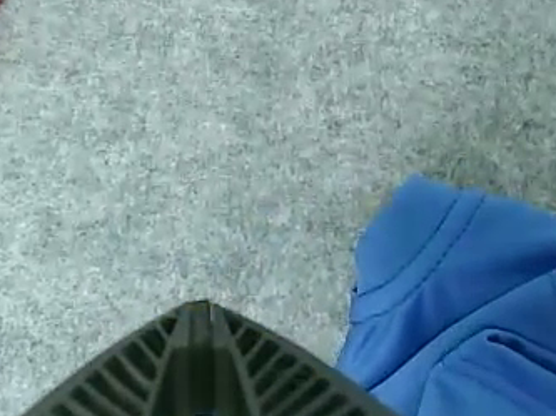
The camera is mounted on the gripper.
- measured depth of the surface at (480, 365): 9.6 in
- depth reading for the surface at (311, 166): 11.1 in
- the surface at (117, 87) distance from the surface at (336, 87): 3.3 in
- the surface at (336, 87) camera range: 11.3 in
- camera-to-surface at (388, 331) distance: 10.0 in
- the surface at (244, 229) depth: 11.0 in
